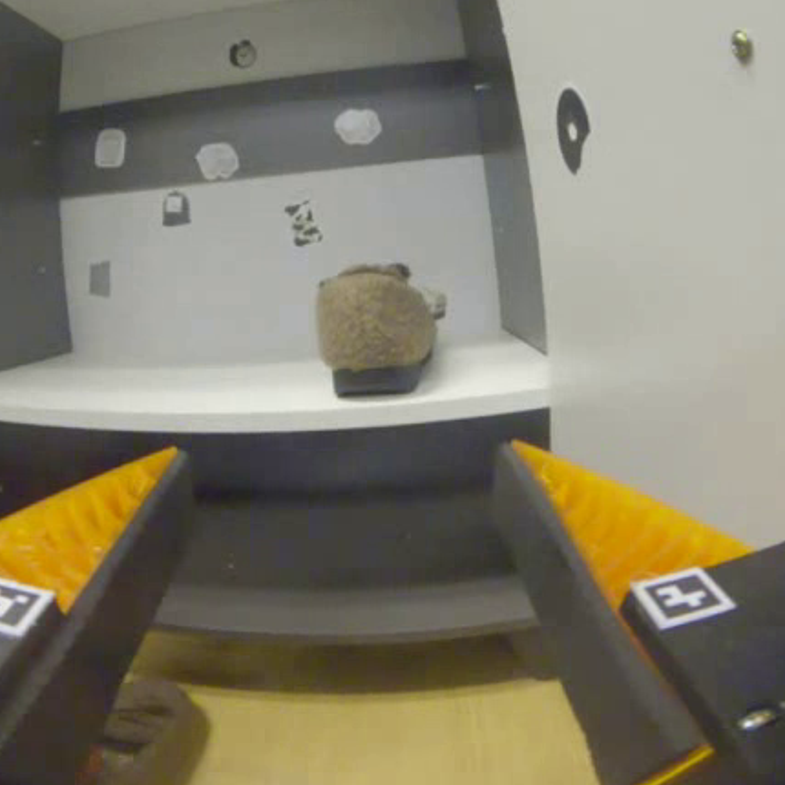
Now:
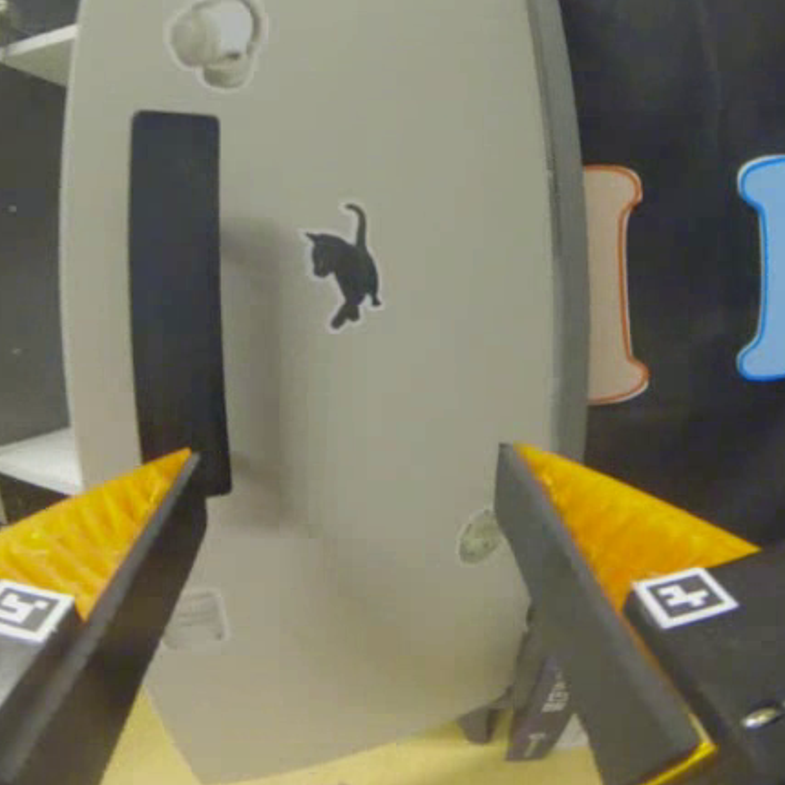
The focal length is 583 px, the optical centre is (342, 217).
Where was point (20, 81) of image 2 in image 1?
out of view
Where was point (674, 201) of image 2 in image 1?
hidden
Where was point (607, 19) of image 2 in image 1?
out of view
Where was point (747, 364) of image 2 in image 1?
hidden
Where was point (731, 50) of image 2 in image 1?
out of view
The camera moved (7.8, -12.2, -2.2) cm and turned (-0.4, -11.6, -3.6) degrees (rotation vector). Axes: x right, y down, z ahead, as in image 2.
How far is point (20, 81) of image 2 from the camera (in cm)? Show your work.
Same point in image 1: out of view, so can't triangulate
Depth ≈ 54.6 cm
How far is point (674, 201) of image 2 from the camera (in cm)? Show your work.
Same point in image 1: hidden, so can't triangulate
Depth ≈ 63.1 cm
